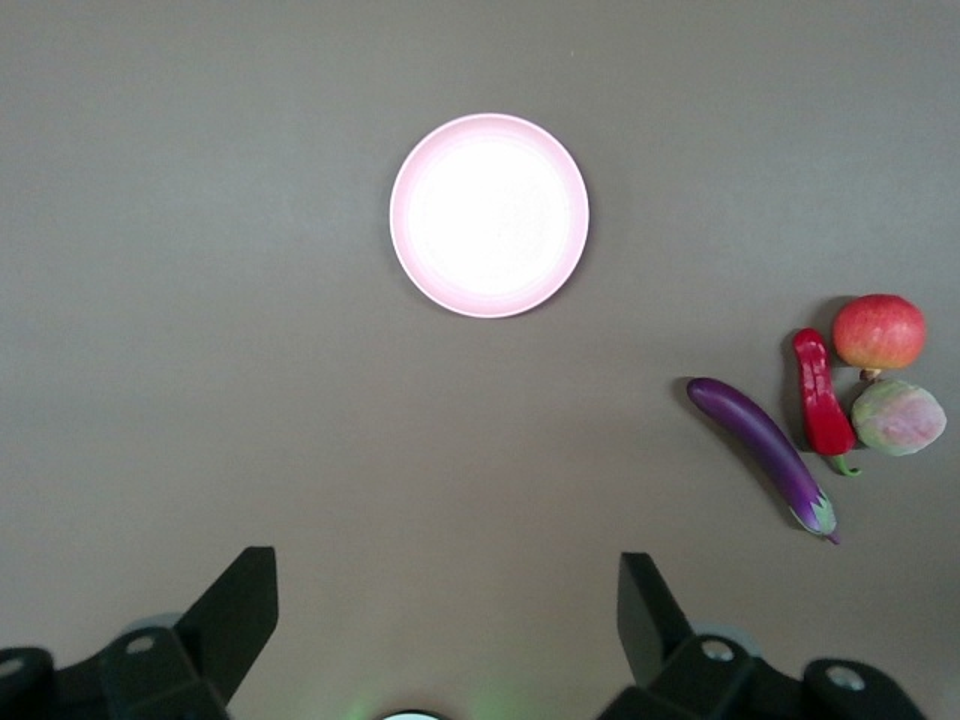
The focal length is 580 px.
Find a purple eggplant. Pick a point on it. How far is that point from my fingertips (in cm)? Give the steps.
Where the fingertips would meet: pixel (448, 586), depth ≈ 16.4 cm
Purple eggplant: pixel (722, 401), depth ≈ 58.5 cm
Forward = object depth - fingertip depth = 58.5 - 16.4 = 42.1 cm
Right of the fingertips ≈ 25.0 cm
Down from the fingertips ≈ -2.7 cm
Total distance = √(forward² + right² + down²) = √(42.1² + 25.0² + (-2.7)²) = 49.0 cm
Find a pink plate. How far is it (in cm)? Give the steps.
Location: (488, 203)
Opposite edges: (489, 114), (489, 317)
Apparent span = 317 - 114 = 203 px
Physical span ≈ 19.9 cm
Depth = focal length × physical span / apparent span = 580 × 19.9 / 203 = 56.9 cm
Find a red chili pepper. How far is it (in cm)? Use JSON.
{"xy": [831, 435], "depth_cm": 59.3}
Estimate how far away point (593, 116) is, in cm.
58.4
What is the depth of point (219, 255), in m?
0.62
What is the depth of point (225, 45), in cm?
58.7
